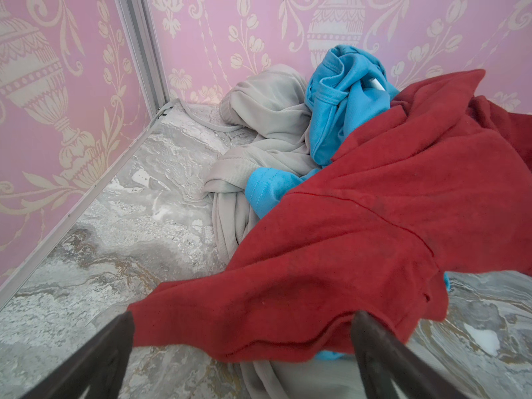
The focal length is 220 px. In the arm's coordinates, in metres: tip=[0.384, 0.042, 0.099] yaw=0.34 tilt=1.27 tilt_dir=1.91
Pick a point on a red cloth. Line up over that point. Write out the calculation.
Red cloth: at (427, 200)
Going straight down, the gripper lands at: (239, 370)
Error right in the picture ≈ 0.134 m
Error up in the picture ≈ 0.079 m
Picture right, in the arm's axes = (cos(yaw), sin(yaw)) = (cos(0.34), sin(0.34)) = (0.943, 0.333)
Picture up, in the arm's axes = (-sin(yaw), cos(yaw)) = (-0.333, 0.943)
Move = error right · picture right + error up · picture up = 0.134 · (0.943, 0.333) + 0.079 · (-0.333, 0.943) = (0.100, 0.119) m
Goal = tip + move = (0.384, 0.042) + (0.100, 0.119) = (0.484, 0.161) m
Distance to move = √(0.100² + 0.119²) = 0.155 m
Lined up before the move (within 0.02 m)? 0.155 ≥ 0.02, so no
